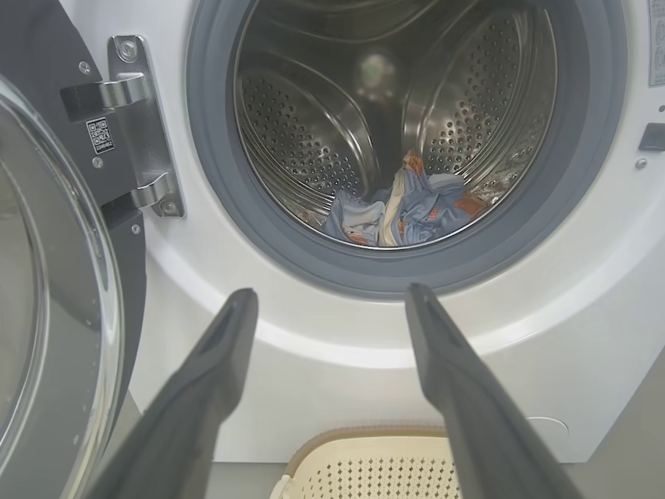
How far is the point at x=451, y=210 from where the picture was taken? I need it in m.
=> Roughly 0.471 metres from the viewpoint.
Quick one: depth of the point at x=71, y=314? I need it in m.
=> The depth is 0.201 metres.
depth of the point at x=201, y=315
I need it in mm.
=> I'd say 373 millimetres.
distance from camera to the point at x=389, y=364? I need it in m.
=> Roughly 0.406 metres from the viewpoint.
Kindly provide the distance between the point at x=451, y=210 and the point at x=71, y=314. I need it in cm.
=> That's roughly 39.9 centimetres.
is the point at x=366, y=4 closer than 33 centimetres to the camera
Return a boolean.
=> False
